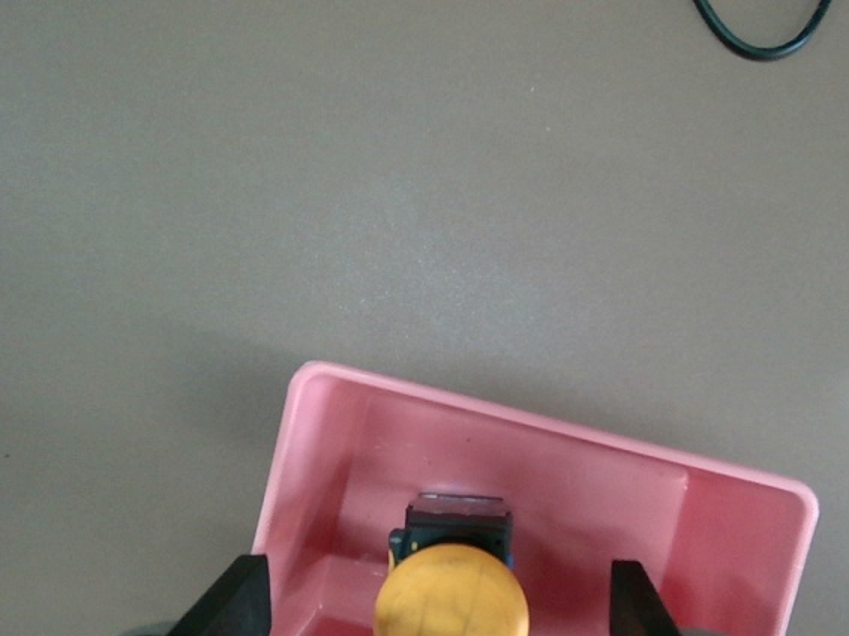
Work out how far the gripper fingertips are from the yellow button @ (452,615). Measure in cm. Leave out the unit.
2.4
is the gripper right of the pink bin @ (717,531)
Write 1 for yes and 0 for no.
0
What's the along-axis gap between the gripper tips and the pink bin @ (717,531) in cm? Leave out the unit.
3.0
